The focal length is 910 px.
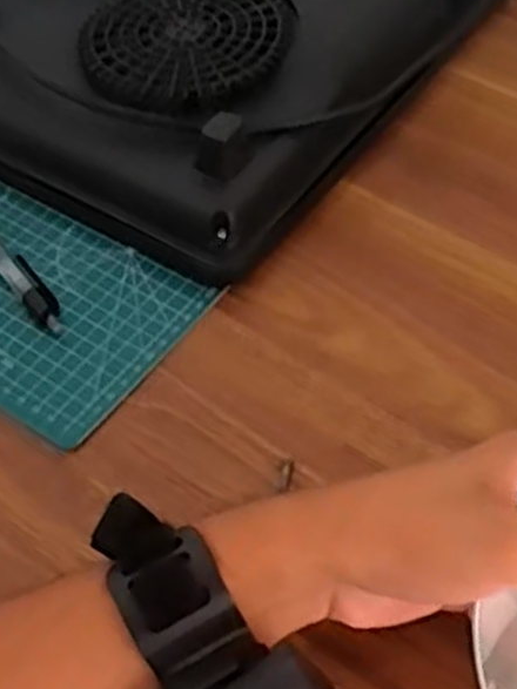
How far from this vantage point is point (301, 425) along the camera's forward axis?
42.6cm

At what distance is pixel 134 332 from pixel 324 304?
9.9cm

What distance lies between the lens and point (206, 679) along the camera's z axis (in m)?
0.307

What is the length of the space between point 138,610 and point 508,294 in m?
0.268

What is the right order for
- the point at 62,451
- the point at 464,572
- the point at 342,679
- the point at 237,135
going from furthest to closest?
the point at 237,135, the point at 62,451, the point at 342,679, the point at 464,572

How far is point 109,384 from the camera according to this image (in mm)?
441

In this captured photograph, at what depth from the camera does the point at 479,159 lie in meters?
0.540

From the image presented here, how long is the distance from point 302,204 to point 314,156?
0.030 metres

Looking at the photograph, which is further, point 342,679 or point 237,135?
point 237,135

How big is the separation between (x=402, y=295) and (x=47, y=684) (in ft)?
0.876

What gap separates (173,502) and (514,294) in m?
0.210

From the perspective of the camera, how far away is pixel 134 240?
0.498m

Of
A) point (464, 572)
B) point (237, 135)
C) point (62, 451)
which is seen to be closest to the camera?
point (464, 572)

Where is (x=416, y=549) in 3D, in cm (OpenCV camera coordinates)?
(5.3, 6.9, 30.6)

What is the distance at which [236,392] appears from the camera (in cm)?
43.5

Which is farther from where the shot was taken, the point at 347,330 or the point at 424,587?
the point at 347,330

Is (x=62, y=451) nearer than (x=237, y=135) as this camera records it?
Yes

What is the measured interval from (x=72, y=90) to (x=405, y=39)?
0.201 metres

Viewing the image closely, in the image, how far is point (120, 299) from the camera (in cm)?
47.5

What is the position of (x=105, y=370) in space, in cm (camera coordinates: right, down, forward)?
(-7.5, 1.3, 44.6)

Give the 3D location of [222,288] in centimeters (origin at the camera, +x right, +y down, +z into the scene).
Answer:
(-1.9, -3.0, 47.9)

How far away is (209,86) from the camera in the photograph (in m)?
0.501

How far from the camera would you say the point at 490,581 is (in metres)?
0.299
